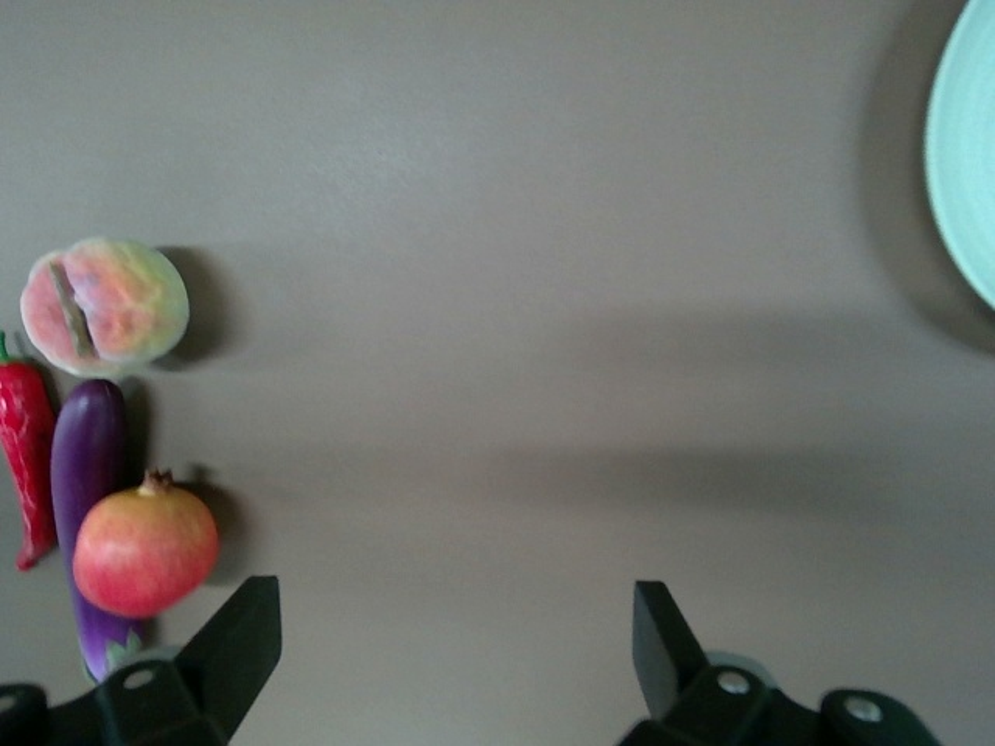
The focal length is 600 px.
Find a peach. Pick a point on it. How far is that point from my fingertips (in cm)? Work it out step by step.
Where the fingertips would meet: at (461, 594), depth ≈ 16.4 cm
Peach: at (104, 306), depth ≈ 30.9 cm
Forward = object depth - fingertip depth = 30.9 - 16.4 = 14.5 cm
Right of the fingertips ≈ -19.5 cm
Down from the fingertips ≈ -9.5 cm
Straight-line distance = √(forward² + right² + down²) = √(14.5² + (-19.5)² + (-9.5)²) = 26.1 cm
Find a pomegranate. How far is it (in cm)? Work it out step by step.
Position in the image: (146, 543)
Edges: (110, 494), (175, 602)
Span in the image = √((175 - 110)² + (602 - 494)²) = 126 px
True span ≈ 7.5 cm
Distance = focal length · true span / span in the image = 600 · 7.5 / 126 = 35.7 cm
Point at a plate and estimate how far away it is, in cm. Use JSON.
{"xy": [961, 97], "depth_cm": 27.8}
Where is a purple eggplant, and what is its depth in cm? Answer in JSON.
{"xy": [87, 442], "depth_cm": 36.2}
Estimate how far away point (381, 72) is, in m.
0.324
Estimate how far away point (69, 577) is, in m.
0.396
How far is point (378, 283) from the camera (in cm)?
35.0
